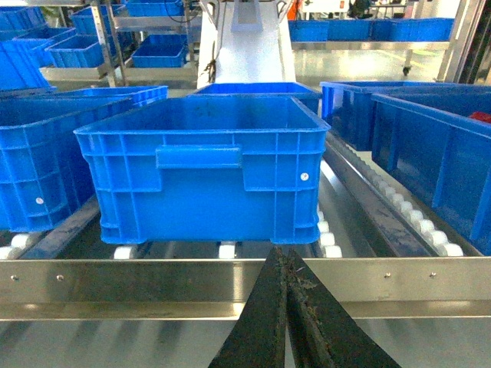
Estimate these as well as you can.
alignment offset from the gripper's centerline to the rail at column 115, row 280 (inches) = 7.1 left / 8.4 down
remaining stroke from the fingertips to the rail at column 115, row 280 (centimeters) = 19.5
